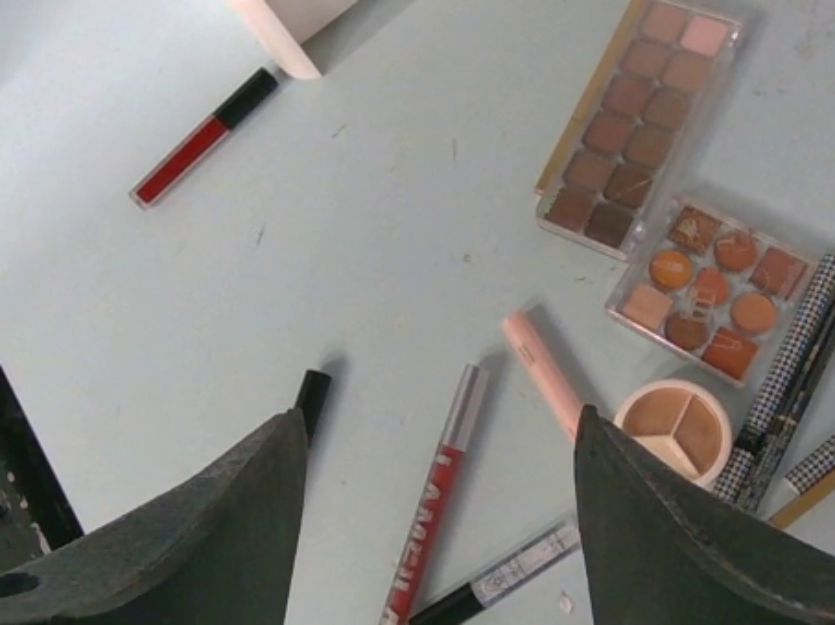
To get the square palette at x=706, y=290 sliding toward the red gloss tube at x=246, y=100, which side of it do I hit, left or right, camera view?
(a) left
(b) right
b
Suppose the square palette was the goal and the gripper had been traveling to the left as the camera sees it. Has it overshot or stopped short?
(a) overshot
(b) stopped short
a
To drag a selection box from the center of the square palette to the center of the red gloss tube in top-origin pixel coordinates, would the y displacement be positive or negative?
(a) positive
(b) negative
b
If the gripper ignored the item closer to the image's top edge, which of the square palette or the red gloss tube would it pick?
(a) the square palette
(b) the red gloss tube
a
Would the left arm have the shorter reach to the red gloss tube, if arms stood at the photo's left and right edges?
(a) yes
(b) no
a
